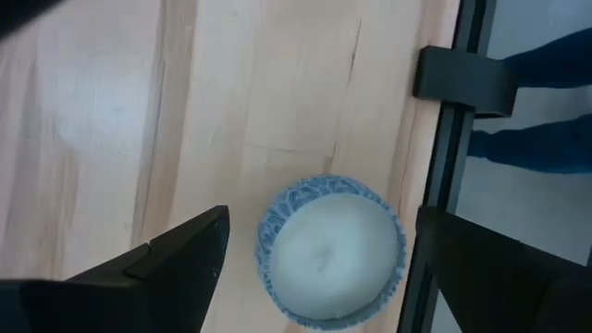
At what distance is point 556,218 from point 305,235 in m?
1.59

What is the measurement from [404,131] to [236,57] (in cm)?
10.1

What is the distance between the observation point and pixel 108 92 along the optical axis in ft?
0.46

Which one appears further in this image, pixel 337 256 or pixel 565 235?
pixel 565 235

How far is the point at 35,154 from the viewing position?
0.13 meters

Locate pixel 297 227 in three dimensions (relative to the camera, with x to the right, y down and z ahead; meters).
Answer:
(0.000, 0.024, 0.128)

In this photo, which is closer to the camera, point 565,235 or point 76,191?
point 76,191

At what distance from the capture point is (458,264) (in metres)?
0.08

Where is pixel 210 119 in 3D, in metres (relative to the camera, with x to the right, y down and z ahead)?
(-0.044, -0.025, 0.150)

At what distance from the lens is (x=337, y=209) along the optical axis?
0.13 metres

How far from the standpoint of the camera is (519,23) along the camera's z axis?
107.4 centimetres

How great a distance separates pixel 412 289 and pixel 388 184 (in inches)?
2.62

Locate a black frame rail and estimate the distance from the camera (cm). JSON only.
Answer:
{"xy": [444, 185], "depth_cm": 18.3}

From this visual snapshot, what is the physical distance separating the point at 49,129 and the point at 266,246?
11.2 centimetres

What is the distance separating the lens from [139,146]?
0.14 meters

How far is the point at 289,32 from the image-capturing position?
155mm

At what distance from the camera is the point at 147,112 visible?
0.14 metres

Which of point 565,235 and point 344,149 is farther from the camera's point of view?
point 565,235

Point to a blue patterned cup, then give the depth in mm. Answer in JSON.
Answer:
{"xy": [331, 250], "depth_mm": 136}
